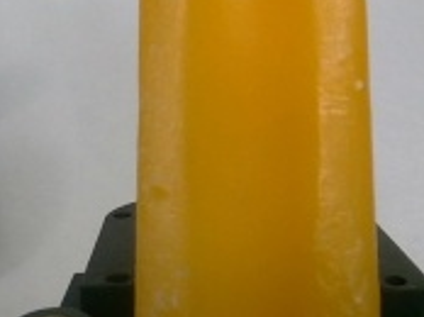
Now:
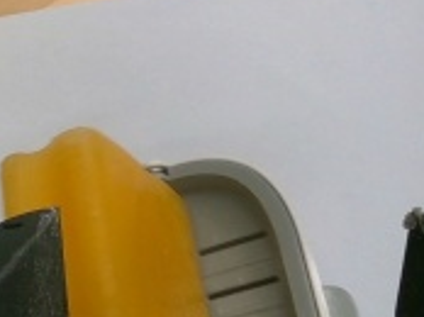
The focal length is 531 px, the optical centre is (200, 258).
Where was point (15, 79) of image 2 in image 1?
out of view
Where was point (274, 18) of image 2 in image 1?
out of view
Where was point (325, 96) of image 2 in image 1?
out of view
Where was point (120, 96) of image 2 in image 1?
out of view
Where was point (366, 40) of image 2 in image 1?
out of view
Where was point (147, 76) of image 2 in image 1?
out of view
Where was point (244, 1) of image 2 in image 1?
out of view
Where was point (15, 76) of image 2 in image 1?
out of view
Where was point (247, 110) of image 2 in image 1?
out of view
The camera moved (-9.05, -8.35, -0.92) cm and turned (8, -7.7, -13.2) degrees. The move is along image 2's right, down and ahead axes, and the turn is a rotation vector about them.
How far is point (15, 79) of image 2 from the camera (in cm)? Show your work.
In image 1: out of view, so can't triangulate
Estimated depth ≈ 24.3 cm
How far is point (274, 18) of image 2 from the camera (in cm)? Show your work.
In image 1: out of view, so can't triangulate
Estimated depth ≈ 26.9 cm
